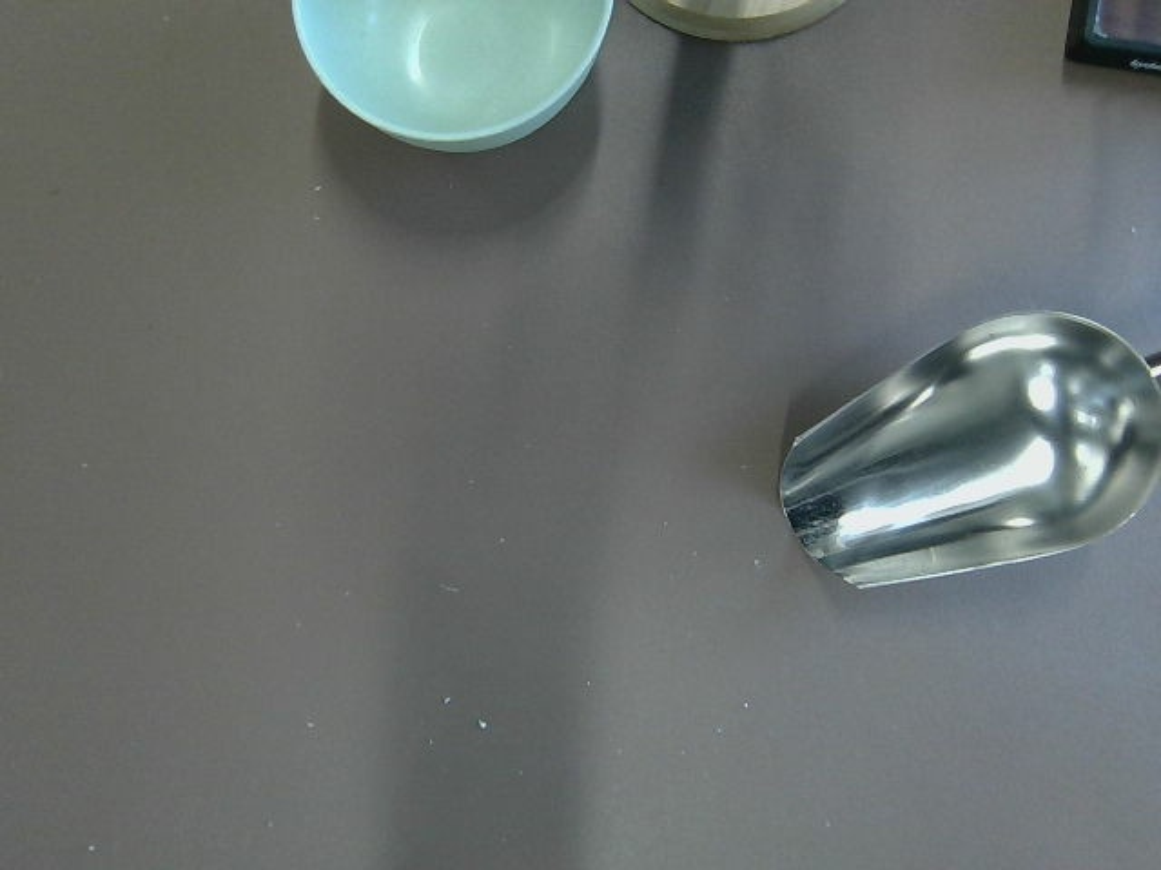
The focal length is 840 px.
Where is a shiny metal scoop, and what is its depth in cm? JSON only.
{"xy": [1009, 448], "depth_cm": 34.7}
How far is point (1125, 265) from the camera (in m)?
0.378
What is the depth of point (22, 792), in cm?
39.5
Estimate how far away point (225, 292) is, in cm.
40.2
